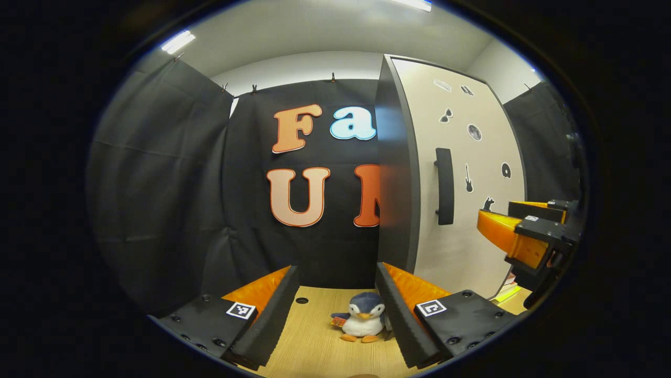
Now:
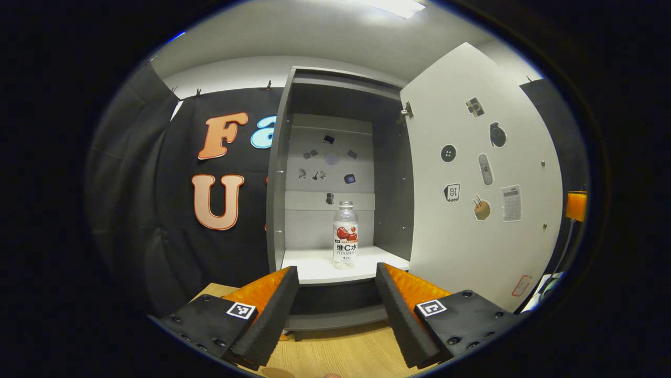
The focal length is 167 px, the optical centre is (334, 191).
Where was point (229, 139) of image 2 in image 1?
[306, 131]
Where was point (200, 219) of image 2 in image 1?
[278, 216]
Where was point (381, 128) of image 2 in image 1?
hidden
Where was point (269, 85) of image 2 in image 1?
[333, 77]
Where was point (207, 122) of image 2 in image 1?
[276, 115]
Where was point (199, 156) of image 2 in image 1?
[273, 150]
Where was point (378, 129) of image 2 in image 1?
hidden
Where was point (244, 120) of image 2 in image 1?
[318, 112]
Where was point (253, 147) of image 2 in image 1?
[334, 138]
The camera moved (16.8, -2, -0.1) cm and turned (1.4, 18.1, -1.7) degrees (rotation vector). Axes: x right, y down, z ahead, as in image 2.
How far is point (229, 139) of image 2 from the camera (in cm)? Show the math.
In image 1: (306, 131)
Lens distortion: too large to triangulate
Estimated depth ≈ 68.4 cm
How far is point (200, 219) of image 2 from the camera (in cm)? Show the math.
In image 1: (278, 216)
Lens distortion: too large to triangulate
Estimated depth ≈ 60.6 cm
